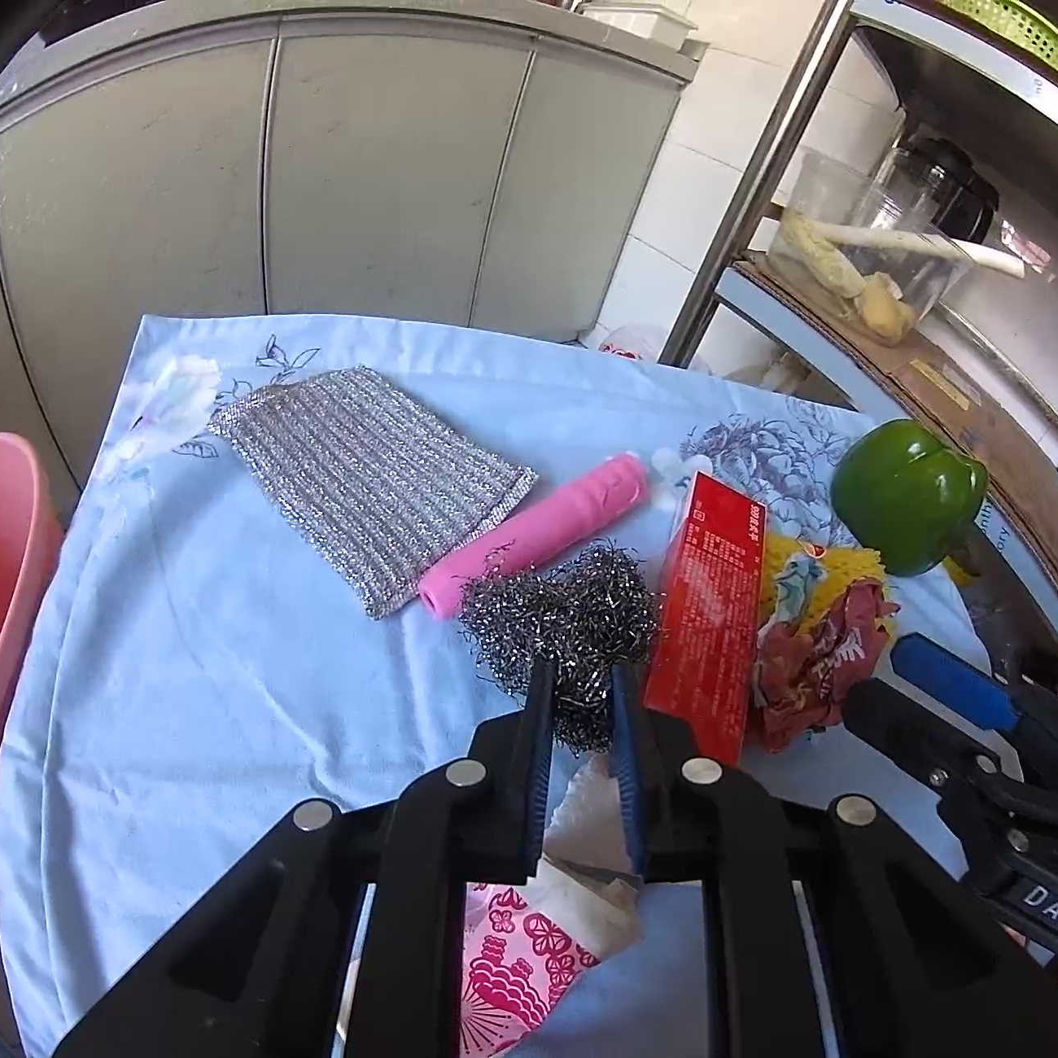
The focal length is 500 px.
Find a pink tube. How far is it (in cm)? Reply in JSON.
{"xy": [538, 531], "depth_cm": 19.0}
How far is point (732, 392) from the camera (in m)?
0.305
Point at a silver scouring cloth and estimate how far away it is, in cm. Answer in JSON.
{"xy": [368, 473], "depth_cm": 19.3}
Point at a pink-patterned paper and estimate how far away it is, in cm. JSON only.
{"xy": [522, 951], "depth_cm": 9.4}
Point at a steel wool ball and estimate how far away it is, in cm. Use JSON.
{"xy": [565, 619], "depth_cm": 15.4}
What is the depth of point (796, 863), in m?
0.064
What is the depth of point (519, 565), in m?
0.183
